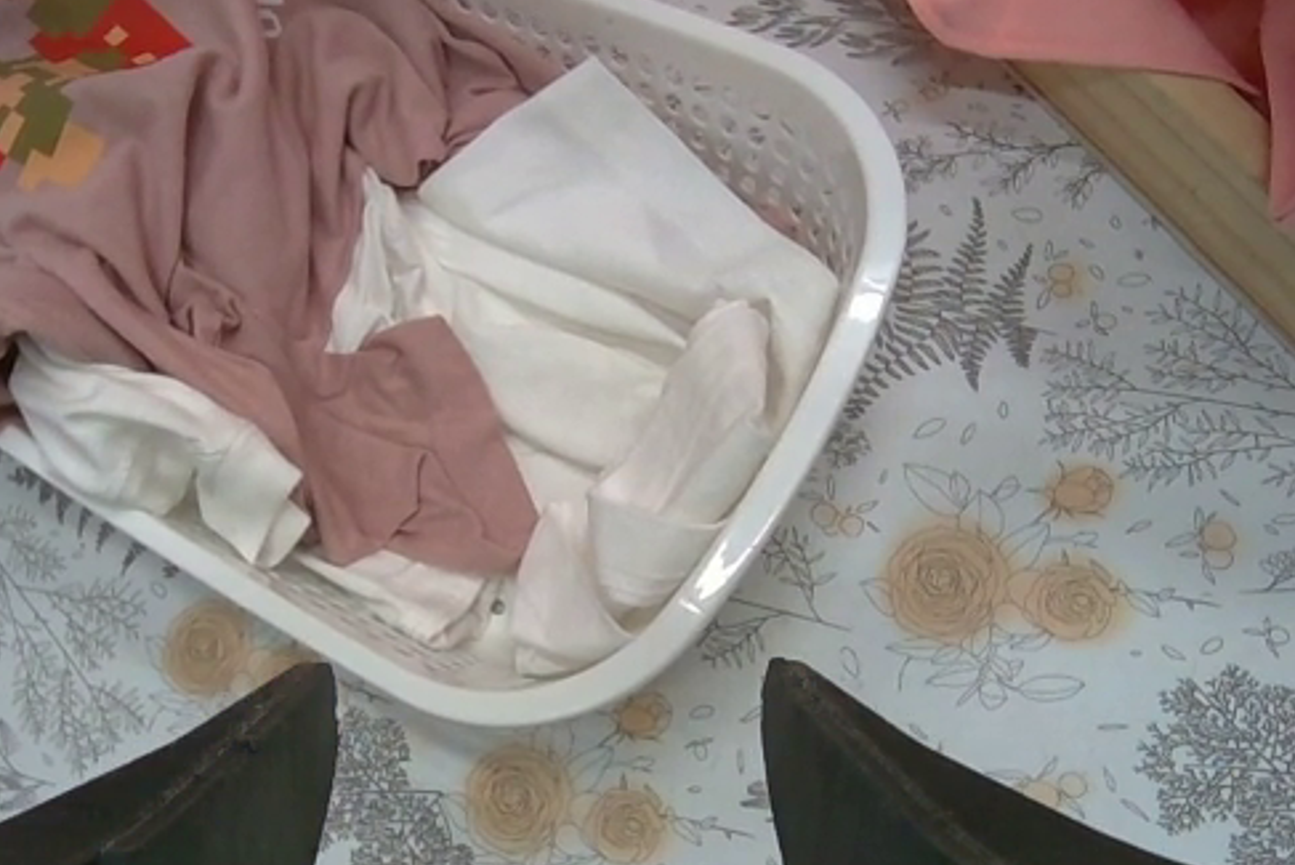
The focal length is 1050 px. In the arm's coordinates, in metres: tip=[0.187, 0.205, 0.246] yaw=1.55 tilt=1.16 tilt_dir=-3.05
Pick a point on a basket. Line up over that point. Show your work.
Basket: at (764, 115)
Spot straight below the gripper: (726, 786)
Gap right in the image ≈ 0.030 m
Gap up in the image ≈ 0.218 m
Image right, in the arm's axes = (cos(yaw), sin(yaw)) = (cos(1.55), sin(1.55)) = (0.021, 1.000)
Image up, in the arm's axes = (-sin(yaw), cos(yaw)) = (-1.000, 0.021)
Move = gap right · image right + gap up · image up = 0.030 · (0.021, 1.000) + 0.218 · (-1.000, 0.021) = (-0.217, 0.035) m
Target = tip + move = (0.187, 0.205) + (-0.217, 0.035) = (-0.030, 0.240) m
Distance to move = √((-0.217)² + 0.035²) = 0.220 m
Lined up before the move (within 0.02 m)? 0.220 ≥ 0.02, so no
